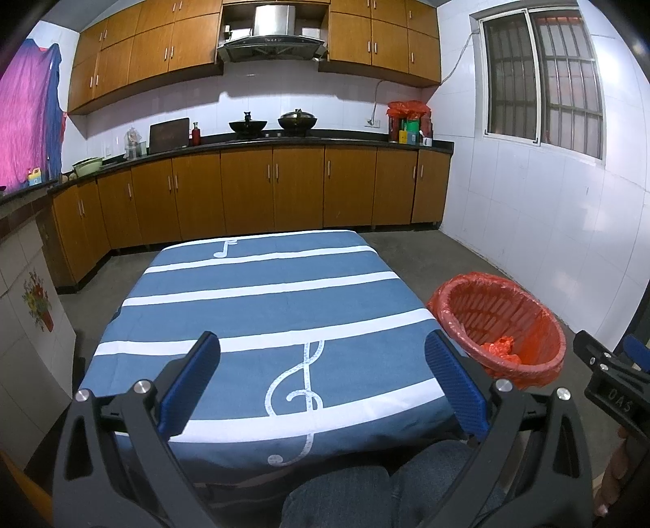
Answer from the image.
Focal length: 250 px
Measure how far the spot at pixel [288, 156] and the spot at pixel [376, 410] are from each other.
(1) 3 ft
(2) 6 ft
2

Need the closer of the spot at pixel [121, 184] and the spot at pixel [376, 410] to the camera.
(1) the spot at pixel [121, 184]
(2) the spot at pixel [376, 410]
2

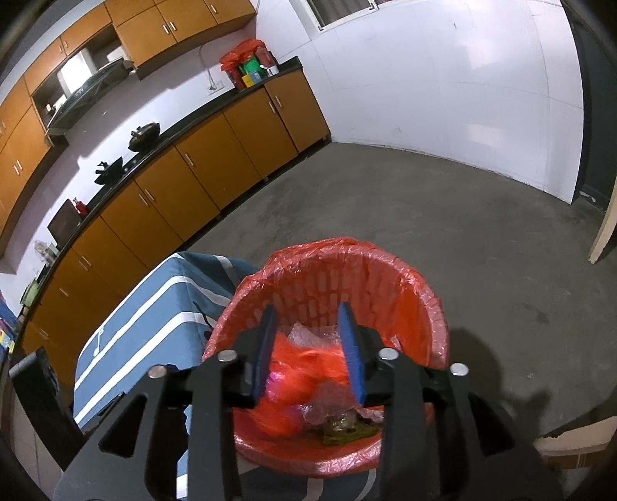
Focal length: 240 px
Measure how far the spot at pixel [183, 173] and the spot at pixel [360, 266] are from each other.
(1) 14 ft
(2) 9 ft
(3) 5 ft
3

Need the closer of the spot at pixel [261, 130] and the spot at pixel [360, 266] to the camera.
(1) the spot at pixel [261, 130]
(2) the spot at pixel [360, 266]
2

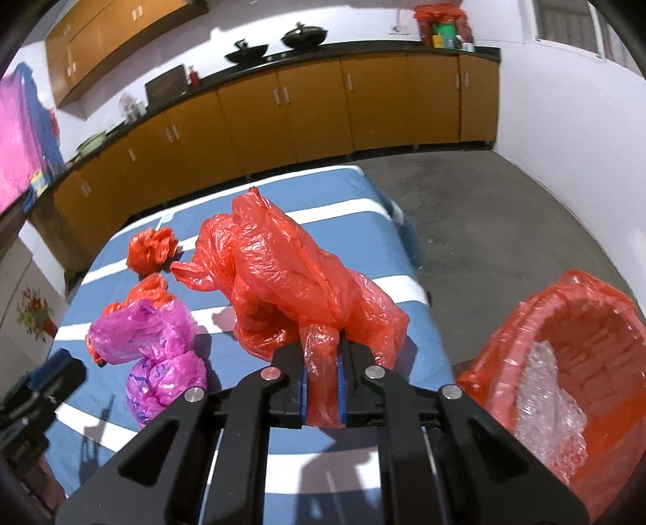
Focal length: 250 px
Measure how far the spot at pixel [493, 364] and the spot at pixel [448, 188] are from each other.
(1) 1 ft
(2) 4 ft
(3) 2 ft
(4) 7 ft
2

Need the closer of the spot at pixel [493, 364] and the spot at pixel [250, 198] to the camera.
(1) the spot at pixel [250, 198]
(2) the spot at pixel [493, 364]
1

